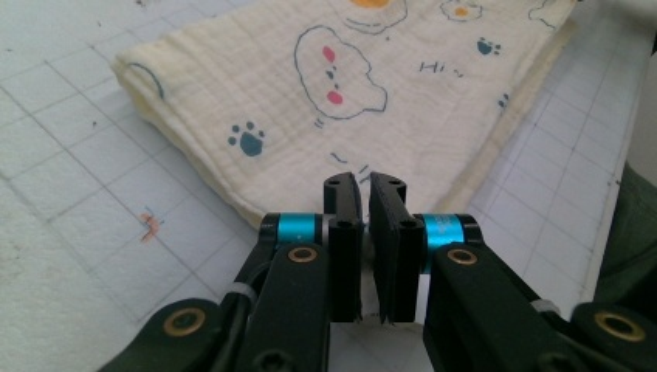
Operator: What's the camera depth reading for the cloth at (341, 93)?
Robot: 6.6 inches or so.
Operator: What's the camera depth reading for point (110, 343)?
Robot: 3.9 inches or so.
Operator: What's the camera depth reading for point (3, 278)?
Robot: 4.0 inches or so.
Operator: What's the camera depth reading for point (99, 39)?
Robot: 6.4 inches or so.
Operator: What's the camera depth reading for point (493, 152)?
Robot: 6.9 inches or so.
